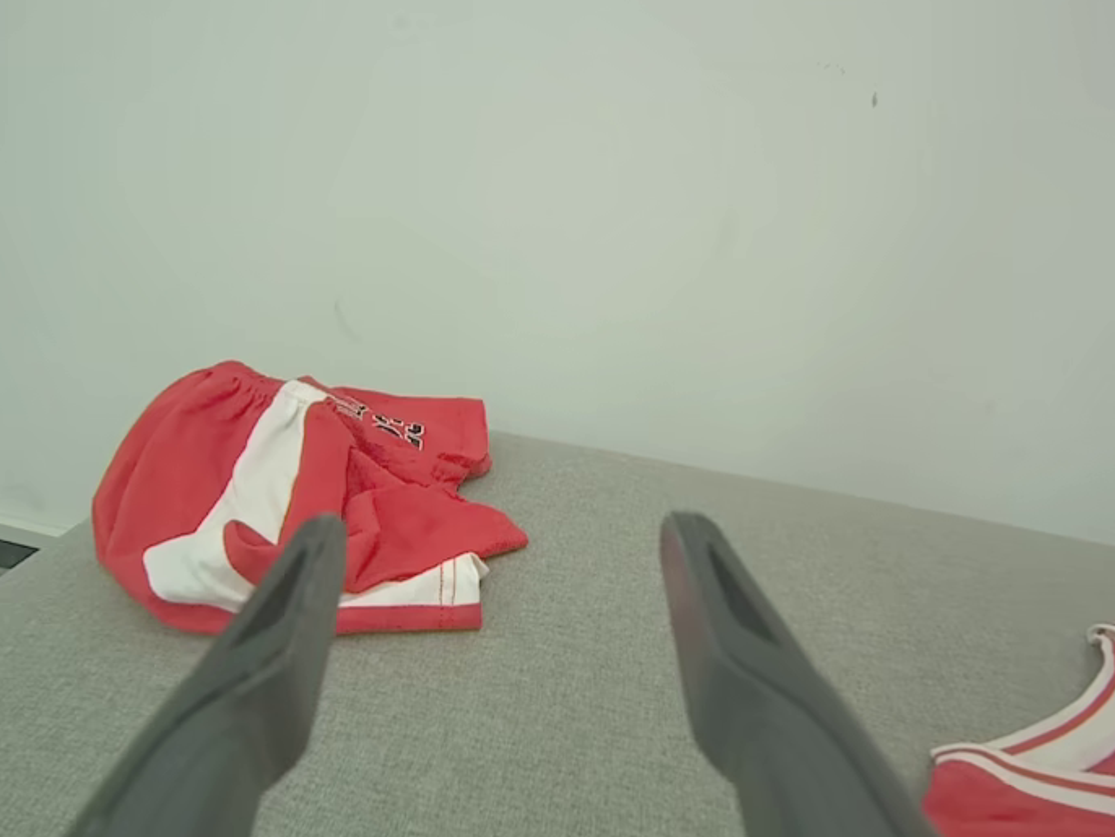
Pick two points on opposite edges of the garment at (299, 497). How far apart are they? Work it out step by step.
Actual size: about 17.9 cm
Edges: (96, 496), (464, 499)
Size in pixels = sqrt((464 - 96)^2 + (499 - 496)^2) = 368 px
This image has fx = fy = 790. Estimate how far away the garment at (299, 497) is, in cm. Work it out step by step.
Depth = focal length * actual size / size in pixels = 790 * 17.9 / 368 = 38.4 cm
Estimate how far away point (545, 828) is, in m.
0.253
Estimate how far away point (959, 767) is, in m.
0.262
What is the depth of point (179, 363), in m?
0.753
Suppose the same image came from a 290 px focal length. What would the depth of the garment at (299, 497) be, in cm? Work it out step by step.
Depth = focal length * actual size / size in pixels = 290 * 17.9 / 368 = 14.1 cm
